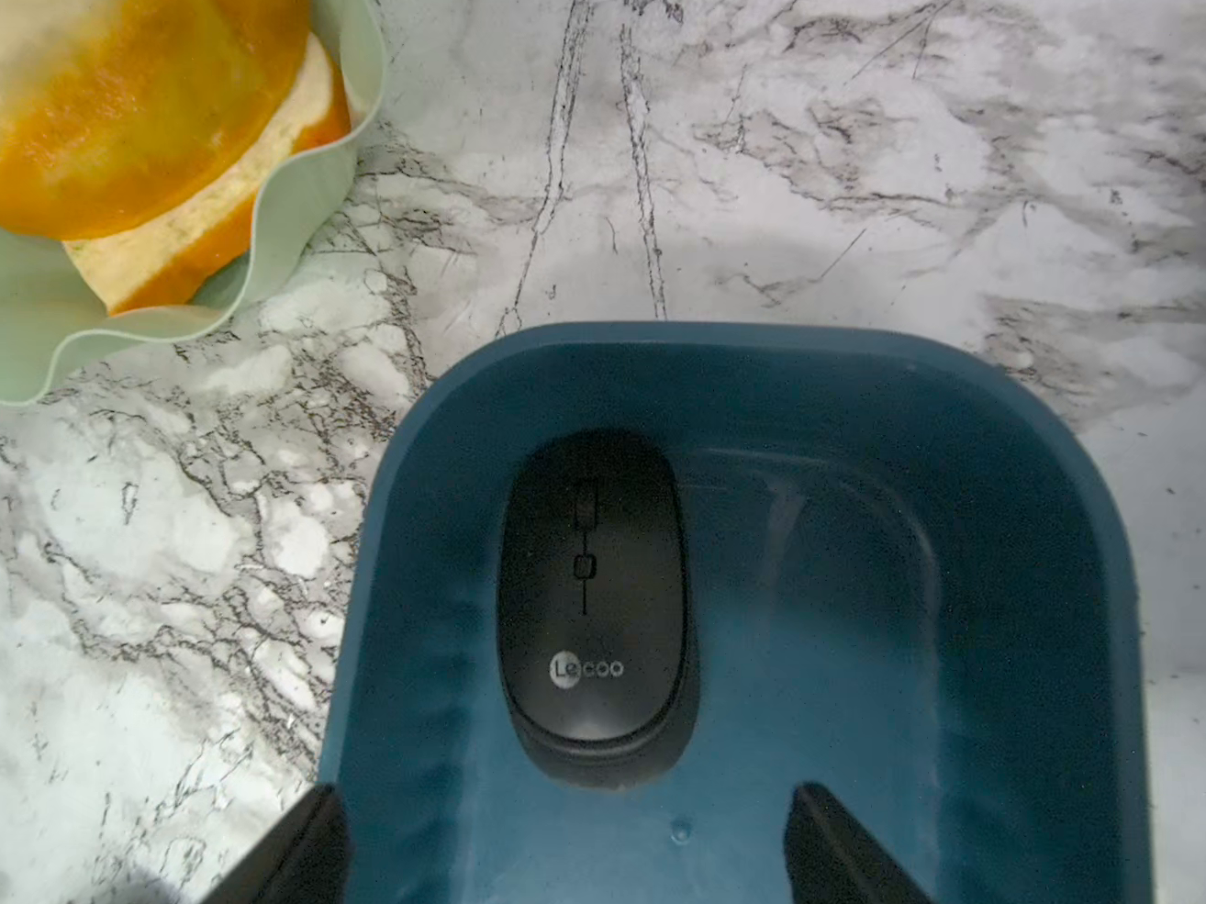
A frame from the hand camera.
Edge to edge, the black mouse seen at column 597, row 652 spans 5.3cm.
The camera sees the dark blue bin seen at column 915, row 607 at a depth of 18.2cm.
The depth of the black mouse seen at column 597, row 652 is 16.7cm.
